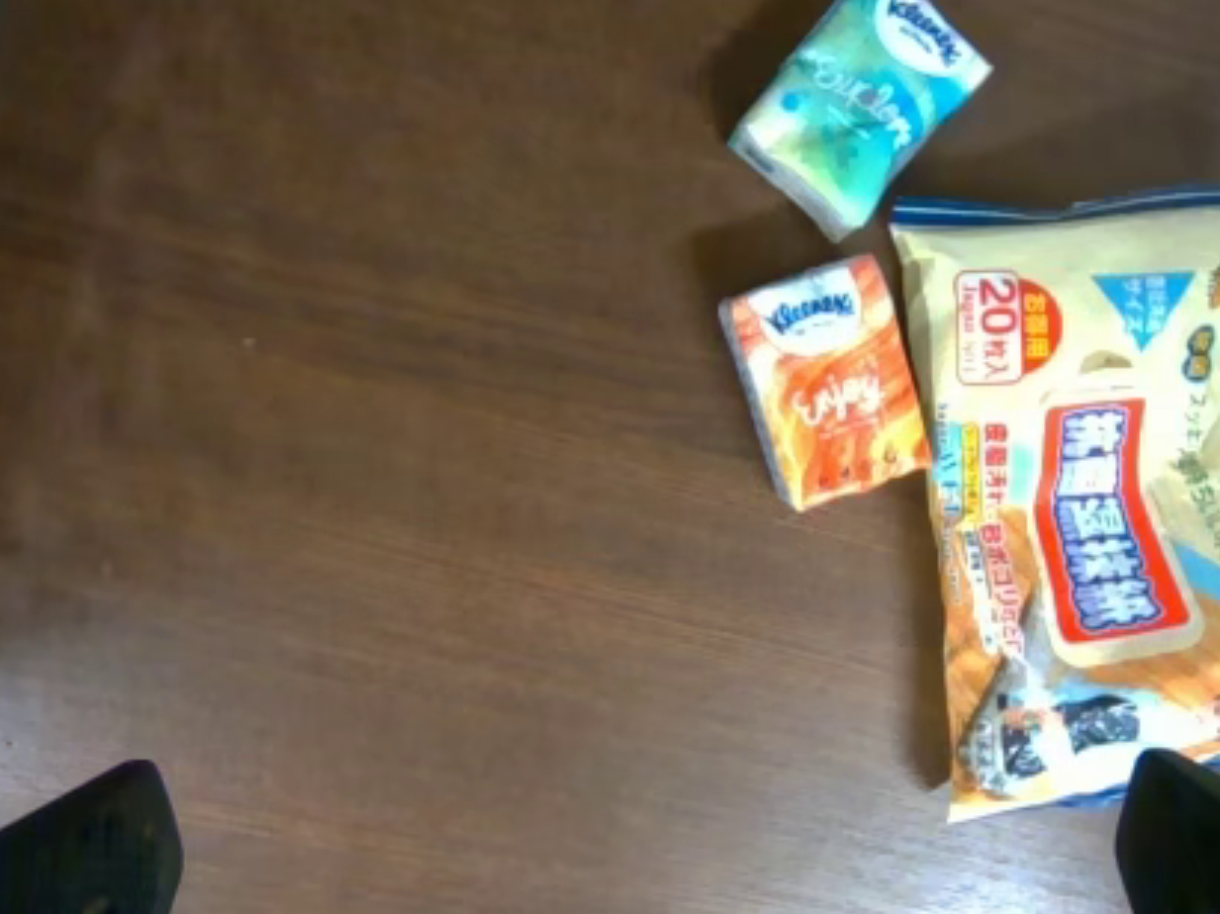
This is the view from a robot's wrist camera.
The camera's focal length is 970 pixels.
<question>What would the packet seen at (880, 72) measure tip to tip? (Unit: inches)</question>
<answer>Roughly 2.9in.</answer>
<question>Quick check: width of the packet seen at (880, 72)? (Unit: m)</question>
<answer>Probably around 0.048m.</answer>
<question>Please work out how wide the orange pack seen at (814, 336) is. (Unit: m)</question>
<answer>Close to 0.053m.</answer>
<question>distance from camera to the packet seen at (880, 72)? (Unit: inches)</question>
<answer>Roughly 12.1in.</answer>
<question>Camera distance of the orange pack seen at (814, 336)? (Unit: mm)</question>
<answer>Approximately 311mm.</answer>
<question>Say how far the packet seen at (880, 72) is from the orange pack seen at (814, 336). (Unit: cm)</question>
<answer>It comes to 8.7cm.</answer>
